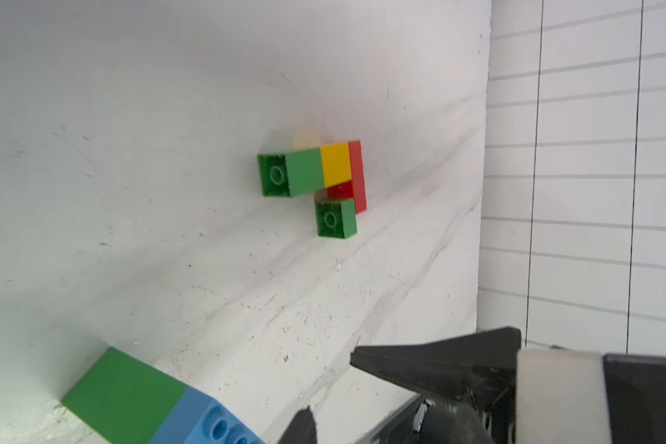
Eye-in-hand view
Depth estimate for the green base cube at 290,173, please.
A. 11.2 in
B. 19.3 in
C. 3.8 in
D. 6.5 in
A.
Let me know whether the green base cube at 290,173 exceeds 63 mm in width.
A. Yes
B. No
B.
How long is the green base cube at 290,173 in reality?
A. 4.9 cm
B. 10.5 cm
A.
